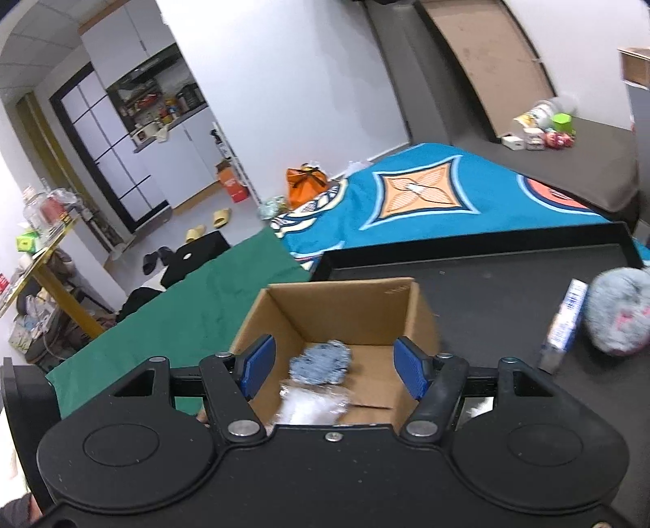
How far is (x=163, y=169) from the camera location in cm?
225.1

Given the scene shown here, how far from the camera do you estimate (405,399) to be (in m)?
0.172

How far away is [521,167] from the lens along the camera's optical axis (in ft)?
1.628

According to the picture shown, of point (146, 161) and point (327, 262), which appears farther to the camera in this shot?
point (146, 161)

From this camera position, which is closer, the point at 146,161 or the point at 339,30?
the point at 339,30

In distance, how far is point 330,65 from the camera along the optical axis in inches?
50.00

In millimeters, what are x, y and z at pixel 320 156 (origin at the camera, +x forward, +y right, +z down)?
(1500, -69, -574)

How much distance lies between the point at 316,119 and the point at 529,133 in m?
1.121

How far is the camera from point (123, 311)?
1.138 m

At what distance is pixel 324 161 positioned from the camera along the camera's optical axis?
4.970 ft

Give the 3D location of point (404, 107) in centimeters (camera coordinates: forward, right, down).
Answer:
(147.7, 39.0, -88.5)

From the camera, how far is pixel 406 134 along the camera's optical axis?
1.611 meters

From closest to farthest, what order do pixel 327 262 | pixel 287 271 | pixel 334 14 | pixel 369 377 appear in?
pixel 369 377
pixel 327 262
pixel 287 271
pixel 334 14

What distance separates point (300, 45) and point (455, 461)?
158.6 centimetres

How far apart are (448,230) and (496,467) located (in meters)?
0.399

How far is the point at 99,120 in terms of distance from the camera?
6.817 ft

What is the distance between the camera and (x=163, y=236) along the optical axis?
2.281 meters

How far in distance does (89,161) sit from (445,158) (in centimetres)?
333.5

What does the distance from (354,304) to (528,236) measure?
0.219 meters

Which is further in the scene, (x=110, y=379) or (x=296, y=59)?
(x=296, y=59)

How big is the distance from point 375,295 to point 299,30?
146.2cm

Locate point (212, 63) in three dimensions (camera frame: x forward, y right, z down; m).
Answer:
(1.083, -0.560, -0.942)

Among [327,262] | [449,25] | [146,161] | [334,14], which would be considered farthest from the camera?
[146,161]
